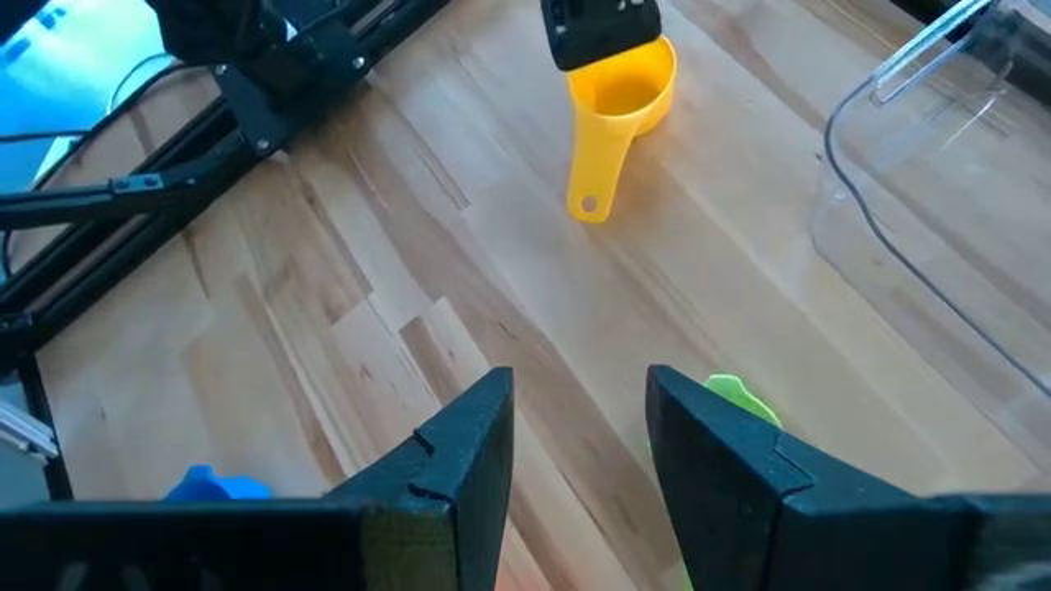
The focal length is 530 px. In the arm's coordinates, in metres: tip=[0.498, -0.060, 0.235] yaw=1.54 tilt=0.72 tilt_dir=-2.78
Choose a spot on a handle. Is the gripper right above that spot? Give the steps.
Handle: pixel (590, 171)
Where the gripper would land: (677, 436)
Error right in the image ≈ -0.041 m
Error up in the image ≈ 0.164 m
Image right, in the arm's axes = (cos(yaw), sin(yaw)) = (cos(1.54), sin(1.54)) = (0.031, 1.000)
Image up, in the arm's axes = (-sin(yaw), cos(yaw)) = (-1.000, 0.031)
Move = error right × image right + error up × image up = -0.041 × (0.031, 1.000) + 0.164 × (-1.000, 0.031) = (-0.165, -0.036) m
Target = tip + move = (0.498, -0.060) + (-0.165, -0.036) = (0.333, -0.096) m
Distance to move = √((-0.165)² + (-0.036)²) = 0.169 m
Lined up (within 0.02 m)? 0.169 ≥ 0.02, so no
